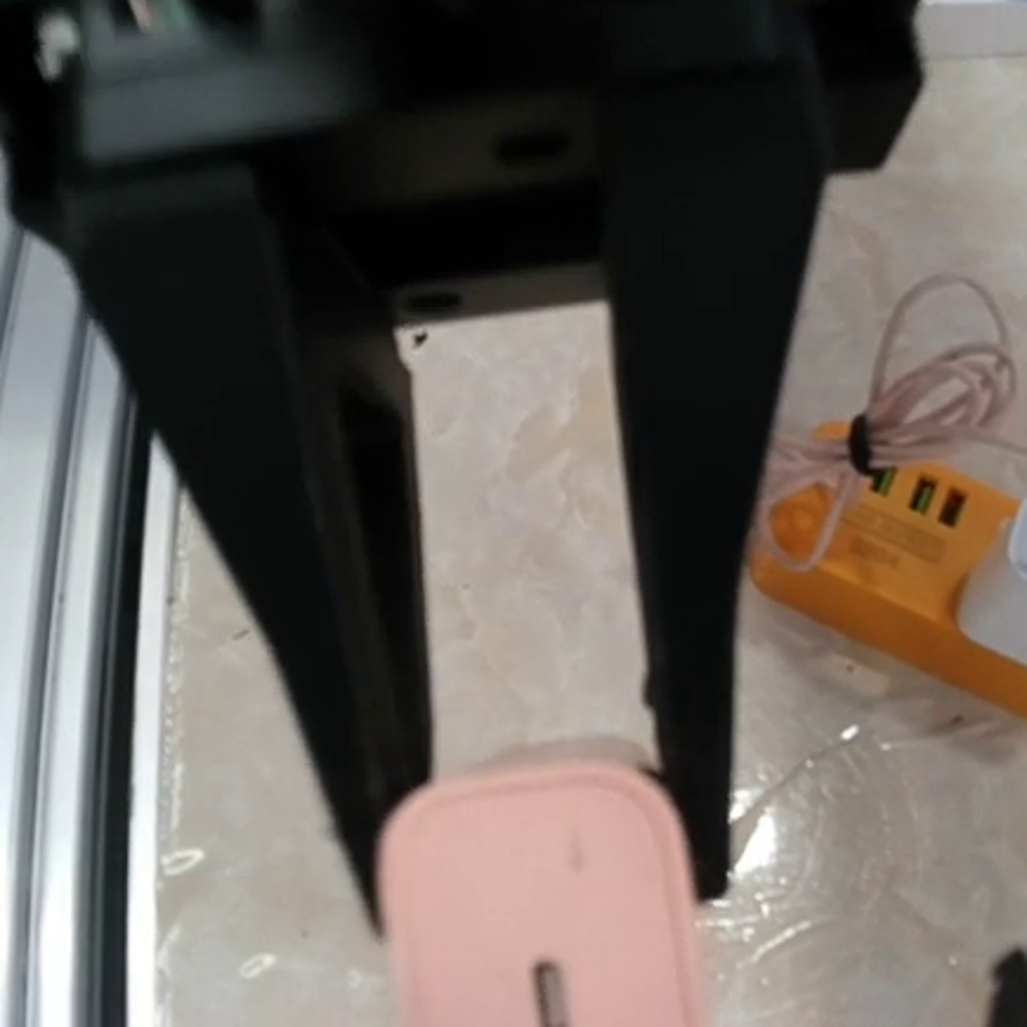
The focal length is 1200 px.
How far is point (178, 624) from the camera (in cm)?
33.6
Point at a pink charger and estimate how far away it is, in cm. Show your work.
Pixel: (537, 884)
Edge pixels: (381, 894), (692, 894)
Size in the image = 692 - 381 = 311 px
Physical size ~ 2.7 cm
Depth = focal length * physical size / size in the image = 1200 * 2.7 / 311 = 10.4 cm
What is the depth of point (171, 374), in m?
0.10
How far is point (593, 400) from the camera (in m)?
0.39
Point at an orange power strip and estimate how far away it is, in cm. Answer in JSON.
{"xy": [919, 530], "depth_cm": 33.7}
